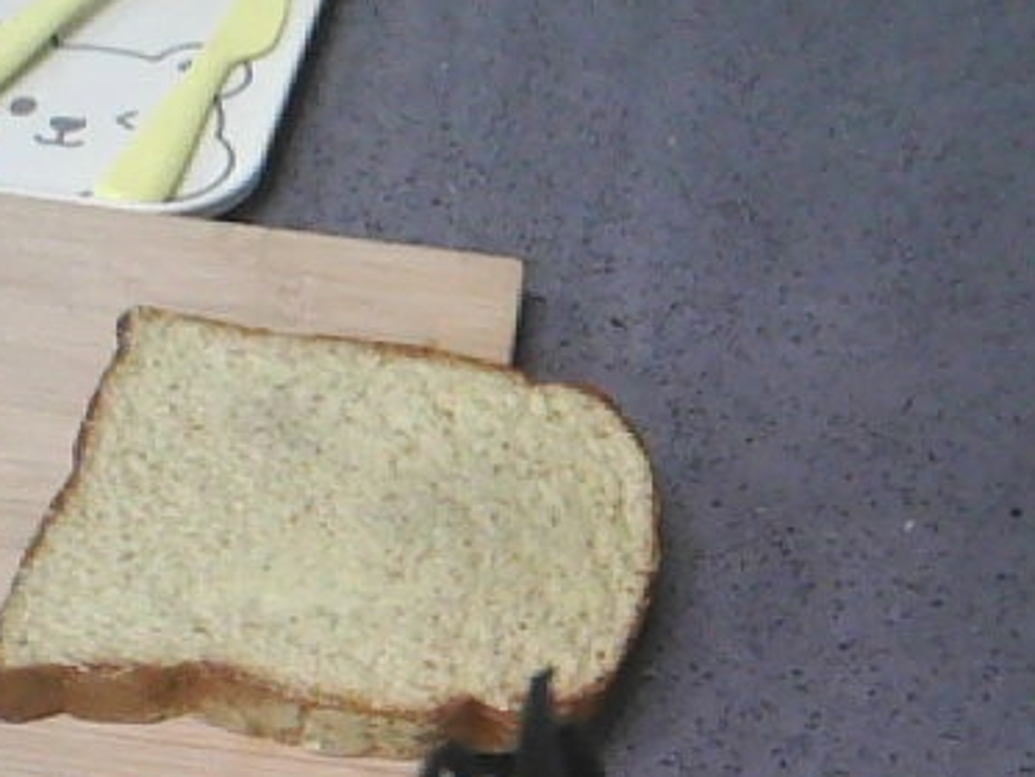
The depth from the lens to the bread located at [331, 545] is 31.5 centimetres.
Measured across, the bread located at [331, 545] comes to 13.9 centimetres.
